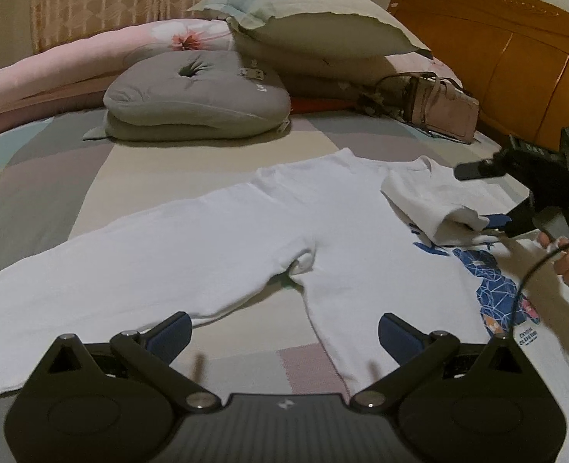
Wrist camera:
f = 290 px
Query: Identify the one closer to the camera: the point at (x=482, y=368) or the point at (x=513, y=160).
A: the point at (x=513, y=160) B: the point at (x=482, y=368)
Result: B: the point at (x=482, y=368)
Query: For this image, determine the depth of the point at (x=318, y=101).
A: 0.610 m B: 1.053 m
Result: A: 0.610 m
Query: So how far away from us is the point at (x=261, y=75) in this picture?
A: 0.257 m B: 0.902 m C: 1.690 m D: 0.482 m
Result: D: 0.482 m
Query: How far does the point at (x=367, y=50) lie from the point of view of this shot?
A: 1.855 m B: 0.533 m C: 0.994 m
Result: B: 0.533 m
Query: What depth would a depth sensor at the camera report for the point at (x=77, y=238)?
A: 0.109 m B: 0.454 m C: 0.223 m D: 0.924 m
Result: C: 0.223 m
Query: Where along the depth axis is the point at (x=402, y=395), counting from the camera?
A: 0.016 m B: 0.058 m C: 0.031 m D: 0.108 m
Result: B: 0.058 m
